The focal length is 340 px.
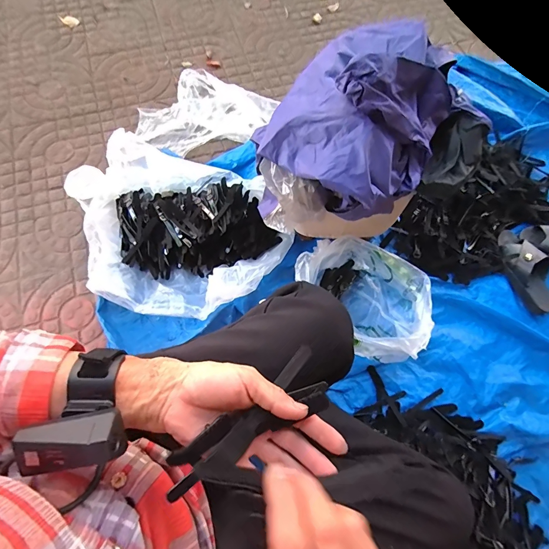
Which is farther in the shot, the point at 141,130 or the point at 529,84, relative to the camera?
the point at 529,84

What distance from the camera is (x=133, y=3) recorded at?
1.262 meters

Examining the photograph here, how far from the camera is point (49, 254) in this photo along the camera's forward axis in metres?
0.865

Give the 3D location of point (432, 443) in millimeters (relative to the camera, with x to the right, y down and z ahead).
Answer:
(320, 343, 687)

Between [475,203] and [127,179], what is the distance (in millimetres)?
896

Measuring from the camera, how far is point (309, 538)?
0.580ft

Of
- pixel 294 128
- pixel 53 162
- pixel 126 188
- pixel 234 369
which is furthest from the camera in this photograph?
pixel 53 162

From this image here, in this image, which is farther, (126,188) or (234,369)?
(126,188)

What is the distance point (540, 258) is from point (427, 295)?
0.329 m

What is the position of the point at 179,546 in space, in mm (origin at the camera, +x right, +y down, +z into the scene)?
(-85, 243, 302)

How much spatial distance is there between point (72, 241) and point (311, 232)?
2.030 ft

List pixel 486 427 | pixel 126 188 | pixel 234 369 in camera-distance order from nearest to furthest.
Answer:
pixel 234 369 < pixel 486 427 < pixel 126 188

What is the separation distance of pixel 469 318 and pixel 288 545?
807mm

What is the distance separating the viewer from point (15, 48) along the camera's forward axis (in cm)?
111.7

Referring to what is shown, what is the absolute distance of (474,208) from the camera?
34.59 inches

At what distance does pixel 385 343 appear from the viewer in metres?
0.702

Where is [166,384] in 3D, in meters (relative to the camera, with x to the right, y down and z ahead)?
(-0.087, 0.088, 0.272)

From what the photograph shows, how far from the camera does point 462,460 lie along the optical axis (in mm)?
670

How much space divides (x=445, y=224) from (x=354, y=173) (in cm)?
48.5

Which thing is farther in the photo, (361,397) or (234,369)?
(361,397)

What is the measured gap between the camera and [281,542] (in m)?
0.177

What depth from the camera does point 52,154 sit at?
3.236 feet

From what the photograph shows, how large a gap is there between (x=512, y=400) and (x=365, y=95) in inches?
29.02
